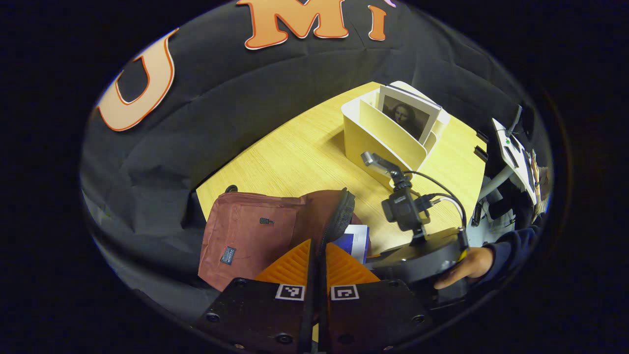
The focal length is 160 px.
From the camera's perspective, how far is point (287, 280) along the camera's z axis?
0.079 m

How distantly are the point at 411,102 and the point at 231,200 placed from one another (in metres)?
0.530

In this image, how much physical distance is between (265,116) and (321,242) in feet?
1.699

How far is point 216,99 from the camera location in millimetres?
310

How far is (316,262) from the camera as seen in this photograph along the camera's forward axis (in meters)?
0.105

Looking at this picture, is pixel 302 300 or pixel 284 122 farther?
pixel 284 122

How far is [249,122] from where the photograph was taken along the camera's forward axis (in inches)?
18.44

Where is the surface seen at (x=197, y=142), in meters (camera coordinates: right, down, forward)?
(-0.363, -0.135, 0.376)

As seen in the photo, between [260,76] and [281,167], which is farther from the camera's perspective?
[281,167]

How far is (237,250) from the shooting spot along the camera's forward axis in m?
0.318

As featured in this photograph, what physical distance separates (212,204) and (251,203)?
0.239 meters

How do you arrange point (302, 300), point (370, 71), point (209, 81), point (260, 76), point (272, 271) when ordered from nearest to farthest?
point (302, 300), point (272, 271), point (209, 81), point (260, 76), point (370, 71)

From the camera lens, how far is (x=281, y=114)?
1.778 ft

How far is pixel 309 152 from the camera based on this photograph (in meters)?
0.526

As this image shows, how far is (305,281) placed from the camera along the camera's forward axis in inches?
3.10

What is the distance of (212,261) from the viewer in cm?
29.4

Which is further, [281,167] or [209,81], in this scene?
[281,167]

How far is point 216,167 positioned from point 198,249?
36.0 centimetres

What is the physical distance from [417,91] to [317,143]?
1.484 ft

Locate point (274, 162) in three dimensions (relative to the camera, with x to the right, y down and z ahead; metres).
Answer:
(-0.138, -0.073, 0.525)

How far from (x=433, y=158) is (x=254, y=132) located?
658 millimetres

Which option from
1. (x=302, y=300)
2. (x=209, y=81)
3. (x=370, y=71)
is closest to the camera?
(x=302, y=300)

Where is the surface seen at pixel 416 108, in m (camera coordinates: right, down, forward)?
(0.241, -0.194, 0.277)
